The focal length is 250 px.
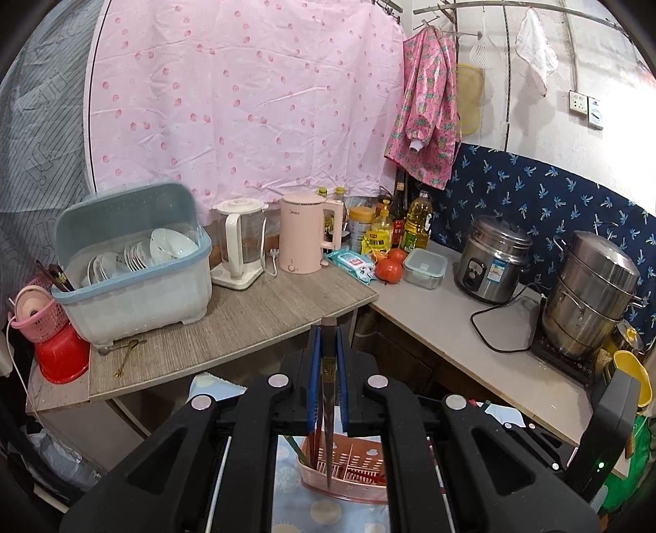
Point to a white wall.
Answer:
(607, 61)

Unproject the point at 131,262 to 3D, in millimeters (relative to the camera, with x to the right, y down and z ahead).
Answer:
(-479, -9, 477)

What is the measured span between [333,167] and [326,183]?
6.8 centimetres

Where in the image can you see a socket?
(578, 101)

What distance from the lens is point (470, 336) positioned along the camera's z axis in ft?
1.990

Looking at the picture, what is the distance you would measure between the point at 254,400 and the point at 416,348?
2.694ft

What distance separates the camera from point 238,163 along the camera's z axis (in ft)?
2.232

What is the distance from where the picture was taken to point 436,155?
0.941 metres

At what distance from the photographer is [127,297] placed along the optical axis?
38.3 cm

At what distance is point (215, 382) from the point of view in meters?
0.447

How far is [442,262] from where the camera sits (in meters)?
0.851

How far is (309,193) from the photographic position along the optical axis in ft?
2.568

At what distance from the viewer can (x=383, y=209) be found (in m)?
0.900

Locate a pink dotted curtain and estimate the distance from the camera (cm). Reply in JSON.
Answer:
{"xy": [246, 102], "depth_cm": 59.5}

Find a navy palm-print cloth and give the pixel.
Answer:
(554, 197)

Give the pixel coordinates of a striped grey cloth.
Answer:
(37,164)

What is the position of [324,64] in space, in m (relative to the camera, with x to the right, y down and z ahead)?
(-0.012, -0.706, 0.677)

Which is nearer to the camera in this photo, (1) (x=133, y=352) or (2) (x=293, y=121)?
(1) (x=133, y=352)

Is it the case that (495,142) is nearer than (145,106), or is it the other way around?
(145,106)

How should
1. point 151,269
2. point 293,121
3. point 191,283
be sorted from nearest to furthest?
point 151,269 → point 191,283 → point 293,121

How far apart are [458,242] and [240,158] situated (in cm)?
101.3

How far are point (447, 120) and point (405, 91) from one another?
0.216 m
